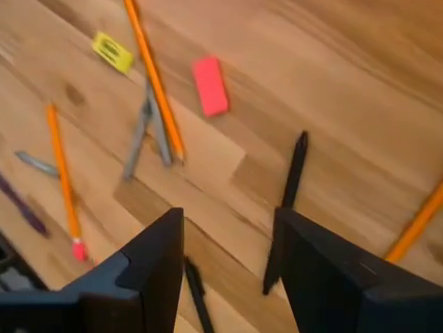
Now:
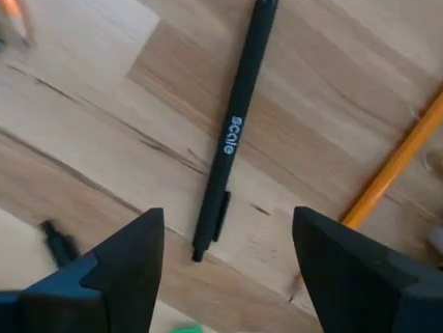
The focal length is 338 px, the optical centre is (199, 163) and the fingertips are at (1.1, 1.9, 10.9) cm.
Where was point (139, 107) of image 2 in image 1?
[235, 198]
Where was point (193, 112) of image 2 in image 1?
[263, 202]
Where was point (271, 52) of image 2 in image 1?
[308, 171]
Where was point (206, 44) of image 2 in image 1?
[271, 166]
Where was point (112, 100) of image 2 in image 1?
[221, 193]
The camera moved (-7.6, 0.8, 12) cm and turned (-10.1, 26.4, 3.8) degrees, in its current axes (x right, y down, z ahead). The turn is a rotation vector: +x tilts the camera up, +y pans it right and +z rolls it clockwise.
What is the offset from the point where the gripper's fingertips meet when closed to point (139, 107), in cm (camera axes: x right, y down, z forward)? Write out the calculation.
Match in image 1: (235, 198)
Lens distortion: small
Corrected for the turn = (235, 198) rotated by (10.1, -26.4, -3.8) degrees = (74, 140)
Parallax in x = 74 - 139 = -65 px
Pixels from centre = 74 - 199 = -125 px
Depth = (focal length · move right - pixels from centre · move ahead) / parallax = (338 · (-7.6) - (-125) · 12) / (-65) = (-2568.8 - (-1500)) / (-65) = -1068.8 / (-65) = 16.4 cm
Right of the camera = (x - centre x) · depth / focal length = (139 - 199) · 16.4 / 338 = -2.9 cm
Down from the camera = (y - centre y) · depth / focal length = (107 - 163) · 16.4 / 338 = -2.7 cm
From the fingertips = (right, down, depth) - fingertips = (-2.9, -2.7, 16.4) - (1.1, 1.9, 10.9) = (-4.0, -4.6, 5.5) cm
Between the fingers? no
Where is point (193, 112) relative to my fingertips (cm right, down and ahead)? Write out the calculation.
Match in image 1: (263, 202)
Lens distortion: small
Corrected for the turn = (263, 202) rotated by (10.1, -26.4, -3.8) degrees = (104, 142)
Parallax in x = 104 - 193 = -89 px
Pixels from centre = 104 - 199 = -95 px
Depth = (focal length · move right - pixels from centre · move ahead) / parallax = (338 · (-7.6) - (-95) · 12) / (-89) = (-2568.8 - (-1140)) / (-89) = -1428.8 / (-89) = 16.1 cm
Right of the camera = (x - centre x) · depth / focal length = (193 - 199) · 16.1 / 338 = -0.3 cm
Down from the camera = (y - centre y) · depth / focal length = (112 - 163) · 16.1 / 338 = -2.4 cm
From the fingertips = (right, down, depth) - fingertips = (-0.3, -2.4, 16.1) - (1.1, 1.9, 10.9) = (-1.4, -4.3, 5.2) cm
Between the fingers? no
